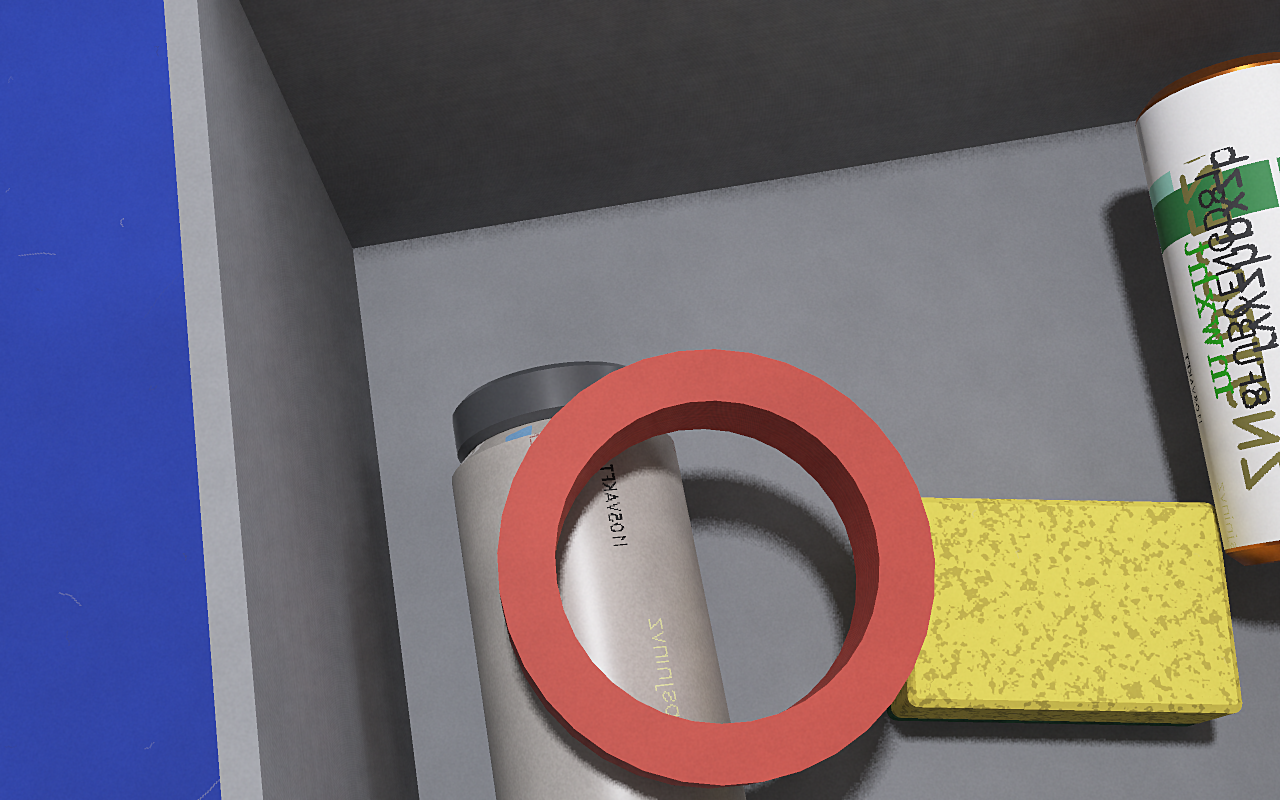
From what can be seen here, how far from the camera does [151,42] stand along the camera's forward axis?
463 millimetres

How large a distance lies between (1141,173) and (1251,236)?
99 mm

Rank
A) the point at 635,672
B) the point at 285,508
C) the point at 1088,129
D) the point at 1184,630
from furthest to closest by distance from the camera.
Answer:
1. the point at 1088,129
2. the point at 1184,630
3. the point at 635,672
4. the point at 285,508

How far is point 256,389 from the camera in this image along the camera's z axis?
259 millimetres

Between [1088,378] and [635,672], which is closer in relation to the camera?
[635,672]

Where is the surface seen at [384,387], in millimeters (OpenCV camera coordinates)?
(-80, -4, 415)

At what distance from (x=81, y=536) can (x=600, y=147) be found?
0.197 metres

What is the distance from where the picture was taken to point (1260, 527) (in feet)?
1.126

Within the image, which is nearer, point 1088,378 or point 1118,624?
point 1118,624

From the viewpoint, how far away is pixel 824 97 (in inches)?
15.66

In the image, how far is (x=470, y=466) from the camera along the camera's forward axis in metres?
0.353

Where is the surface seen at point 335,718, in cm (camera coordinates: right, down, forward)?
(-6.4, 6.7, 27.9)

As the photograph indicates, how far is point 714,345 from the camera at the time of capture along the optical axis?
0.420 m

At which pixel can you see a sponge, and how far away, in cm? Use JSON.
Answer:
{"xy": [1074, 615], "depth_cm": 35.6}

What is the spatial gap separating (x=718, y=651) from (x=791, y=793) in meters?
0.045

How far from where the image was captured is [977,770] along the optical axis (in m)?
0.376

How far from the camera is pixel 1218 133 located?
355mm

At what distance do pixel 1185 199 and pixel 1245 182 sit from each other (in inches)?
0.65
